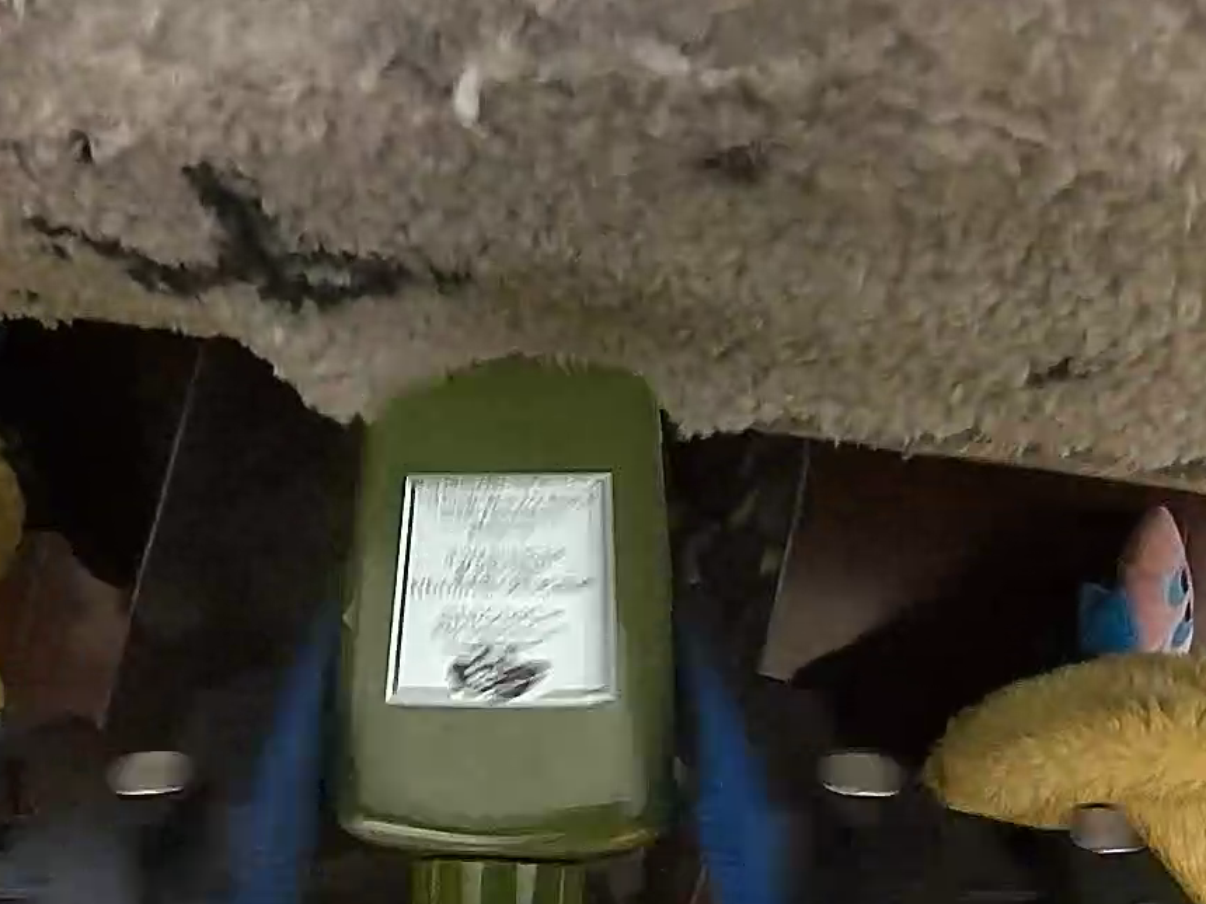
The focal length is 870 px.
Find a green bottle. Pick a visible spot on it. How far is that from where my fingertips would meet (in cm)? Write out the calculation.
Where the fingertips would meet: at (502, 638), depth ≈ 12.9 cm
Green bottle: at (509, 690), depth ≈ 9.3 cm
Ahead = object depth - fingertip depth = 9.3 - 12.9 = -3.6 cm
Right of the fingertips ≈ 0.0 cm
Down from the fingertips ≈ -0.4 cm
Total distance = √(ahead² + right² + down²) = √((-3.6)² + 0.0² + (-0.4)²) = 3.6 cm
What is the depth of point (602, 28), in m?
0.08
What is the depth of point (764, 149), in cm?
8.9
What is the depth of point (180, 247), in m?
0.16
